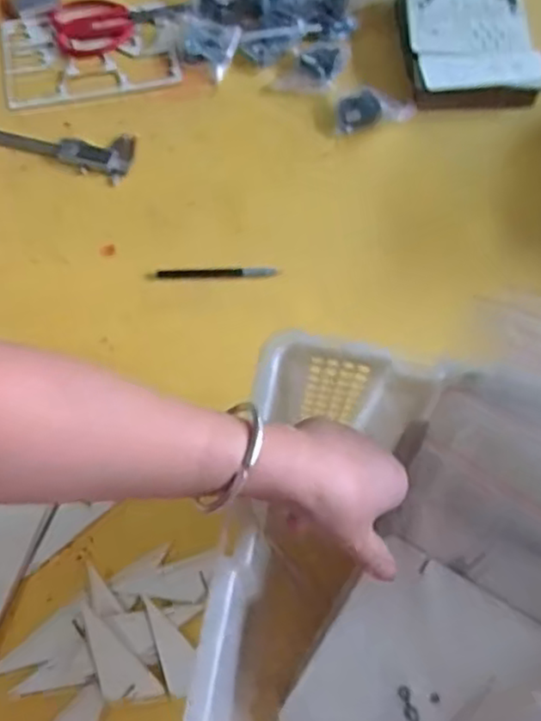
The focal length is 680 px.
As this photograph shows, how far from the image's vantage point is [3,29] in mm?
854

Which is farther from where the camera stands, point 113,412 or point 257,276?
point 257,276

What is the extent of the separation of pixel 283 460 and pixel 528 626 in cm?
24.3

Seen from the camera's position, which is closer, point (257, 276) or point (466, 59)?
point (257, 276)

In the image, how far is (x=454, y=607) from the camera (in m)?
0.515

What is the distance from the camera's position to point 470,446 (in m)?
0.502

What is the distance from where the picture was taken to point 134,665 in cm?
56.4

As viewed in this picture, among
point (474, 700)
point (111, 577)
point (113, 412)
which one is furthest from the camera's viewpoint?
point (111, 577)

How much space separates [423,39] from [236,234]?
0.334m

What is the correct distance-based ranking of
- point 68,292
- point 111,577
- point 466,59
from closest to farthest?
point 111,577 → point 68,292 → point 466,59

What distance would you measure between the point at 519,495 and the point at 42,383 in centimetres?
33.8

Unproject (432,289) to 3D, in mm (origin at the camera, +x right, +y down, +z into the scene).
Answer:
(168, -75, 714)

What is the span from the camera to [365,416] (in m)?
0.571

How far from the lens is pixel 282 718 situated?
543 mm

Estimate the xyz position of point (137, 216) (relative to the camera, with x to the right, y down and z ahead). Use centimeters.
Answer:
(-14.8, -16.0, 75.0)

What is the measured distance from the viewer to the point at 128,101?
32.33 inches

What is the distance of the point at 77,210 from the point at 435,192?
396mm

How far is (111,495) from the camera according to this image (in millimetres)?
369

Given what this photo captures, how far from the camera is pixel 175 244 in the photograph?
732 mm

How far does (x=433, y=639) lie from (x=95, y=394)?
0.334 m

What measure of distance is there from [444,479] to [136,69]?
62.9 centimetres

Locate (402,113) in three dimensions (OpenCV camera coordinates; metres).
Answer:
(0.153, -0.289, 0.791)

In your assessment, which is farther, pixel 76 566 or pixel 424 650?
pixel 76 566
